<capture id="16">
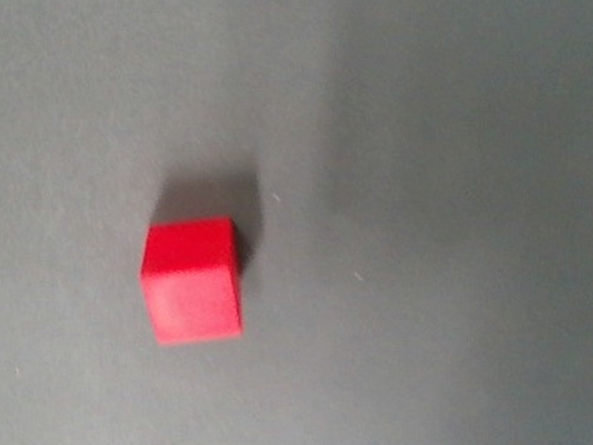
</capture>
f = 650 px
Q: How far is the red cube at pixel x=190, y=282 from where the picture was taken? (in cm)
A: 23.7 centimetres.
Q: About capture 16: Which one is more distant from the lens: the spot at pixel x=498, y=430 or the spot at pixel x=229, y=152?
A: The spot at pixel x=498, y=430.
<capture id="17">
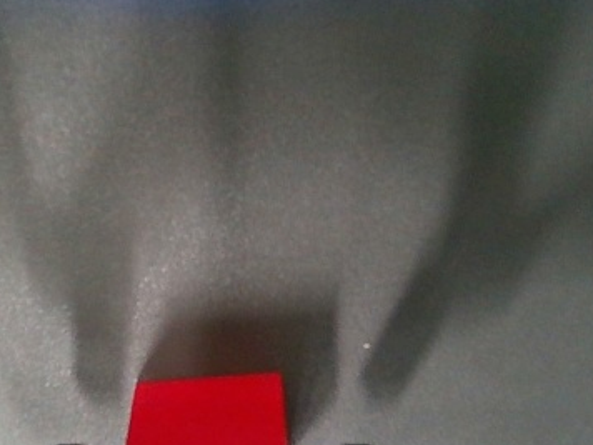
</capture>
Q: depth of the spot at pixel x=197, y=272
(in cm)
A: 12.9 centimetres.
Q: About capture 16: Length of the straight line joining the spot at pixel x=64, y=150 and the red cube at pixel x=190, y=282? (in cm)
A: 7.1 centimetres.
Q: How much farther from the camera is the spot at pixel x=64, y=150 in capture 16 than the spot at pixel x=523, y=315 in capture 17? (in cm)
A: 10.2 centimetres.
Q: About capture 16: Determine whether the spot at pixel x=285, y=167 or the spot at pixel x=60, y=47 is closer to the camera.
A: The spot at pixel x=60, y=47.
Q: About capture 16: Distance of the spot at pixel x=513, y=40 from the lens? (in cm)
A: 23.3 centimetres.
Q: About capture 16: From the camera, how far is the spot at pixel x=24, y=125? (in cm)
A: 23.6 centimetres.
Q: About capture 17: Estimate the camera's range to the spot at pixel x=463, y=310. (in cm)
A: 14.0 centimetres.
